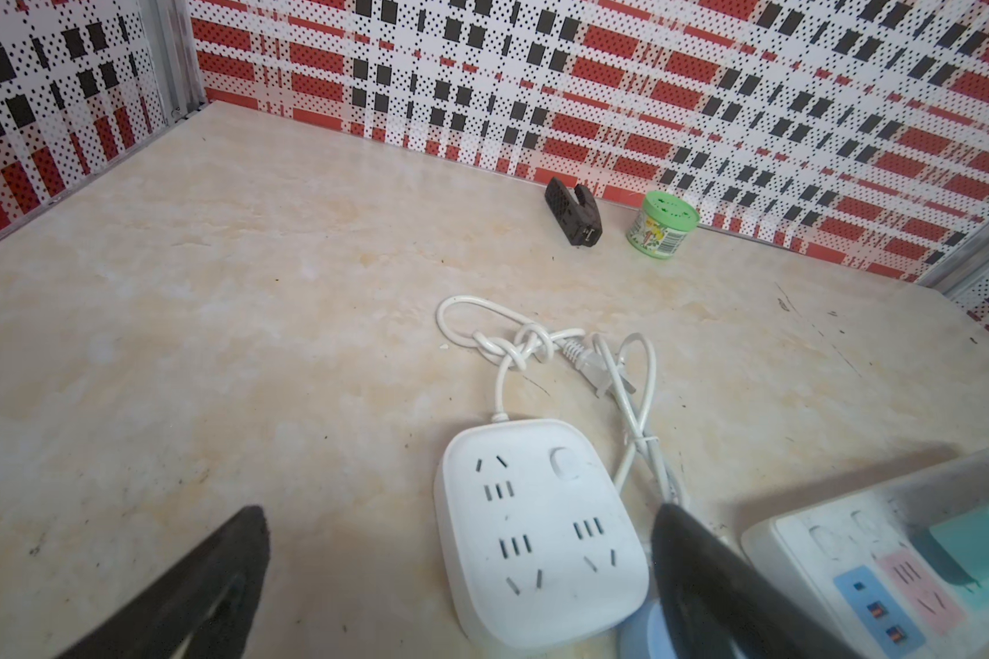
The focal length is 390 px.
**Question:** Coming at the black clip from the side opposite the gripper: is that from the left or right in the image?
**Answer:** right

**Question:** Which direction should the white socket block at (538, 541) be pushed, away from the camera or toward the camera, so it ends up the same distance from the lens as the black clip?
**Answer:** away from the camera

